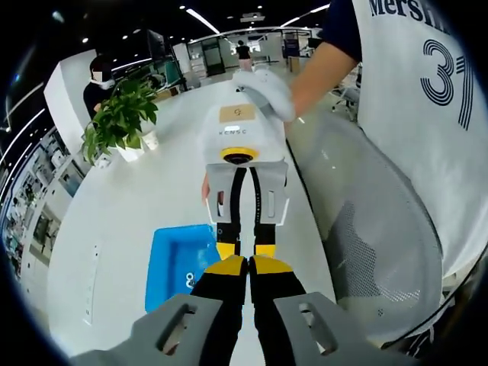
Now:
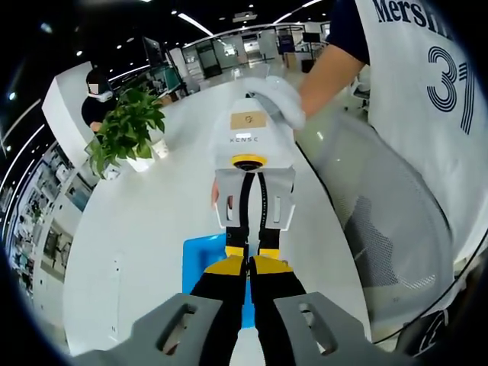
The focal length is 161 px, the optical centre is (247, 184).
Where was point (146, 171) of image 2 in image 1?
[135, 162]
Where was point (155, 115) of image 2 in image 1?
[147, 107]
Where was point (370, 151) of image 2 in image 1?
[357, 153]
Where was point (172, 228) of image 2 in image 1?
[151, 218]
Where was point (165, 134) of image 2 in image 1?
[156, 126]
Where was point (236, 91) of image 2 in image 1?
[234, 90]
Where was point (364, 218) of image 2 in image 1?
[347, 224]
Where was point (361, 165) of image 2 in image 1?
[347, 168]
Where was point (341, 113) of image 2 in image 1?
[328, 113]
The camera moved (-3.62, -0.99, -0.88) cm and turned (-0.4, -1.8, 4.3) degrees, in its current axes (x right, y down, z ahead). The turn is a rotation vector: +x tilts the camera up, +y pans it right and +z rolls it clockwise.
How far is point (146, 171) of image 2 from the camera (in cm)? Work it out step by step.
Same point in image 1: (135, 162)
Lens distortion: too large to triangulate
Depth ≈ 59.8 cm
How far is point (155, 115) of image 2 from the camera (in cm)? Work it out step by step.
Same point in image 1: (147, 107)
Lens distortion: too large to triangulate
Depth ≈ 49.2 cm
